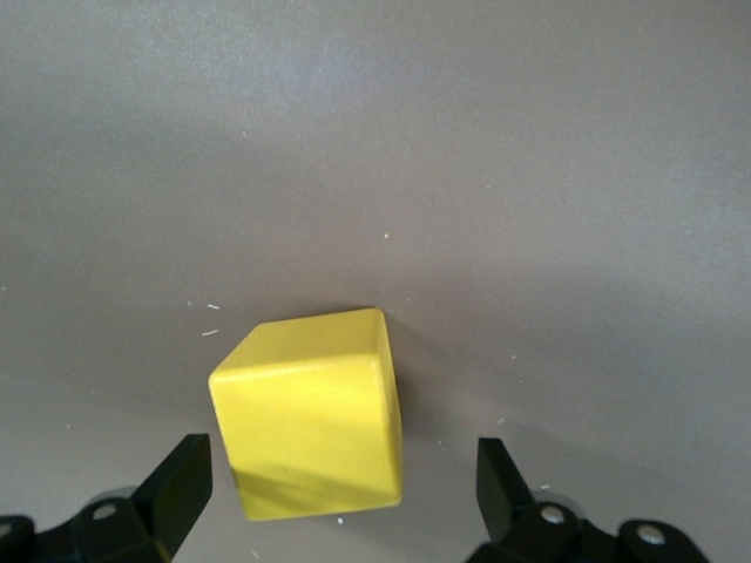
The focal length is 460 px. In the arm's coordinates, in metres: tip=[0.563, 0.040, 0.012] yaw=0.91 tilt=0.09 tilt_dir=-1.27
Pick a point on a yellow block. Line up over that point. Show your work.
Yellow block: at (303, 395)
Where the gripper would land: (348, 448)
Error right in the picture ≈ -0.008 m
Error up in the picture ≈ 0.037 m
Picture right, in the arm's axes = (cos(yaw), sin(yaw)) = (cos(0.91), sin(0.91)) = (0.614, 0.790)
Picture up, in the arm's axes = (-sin(yaw), cos(yaw)) = (-0.790, 0.614)
Move = error right * picture right + error up * picture up = -0.008 * (0.614, 0.790) + 0.037 * (-0.790, 0.614) = (-0.034, 0.016) m
New position = tip + move = (0.563, 0.040) + (-0.034, 0.016) = (0.529, 0.056) m
Length of the move = sqrt((-0.034)^2 + 0.016^2) = 0.038 m
Lined up before the move (within 0.02 m)? 0.038 >= 0.02, so no
